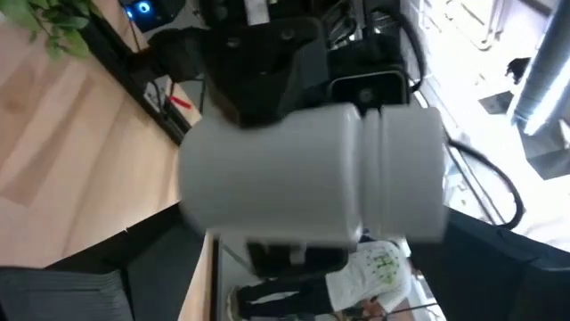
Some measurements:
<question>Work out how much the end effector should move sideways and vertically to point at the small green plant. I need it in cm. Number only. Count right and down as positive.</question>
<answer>-22.9, -8.6</answer>
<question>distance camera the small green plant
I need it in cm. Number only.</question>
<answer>27.5</answer>
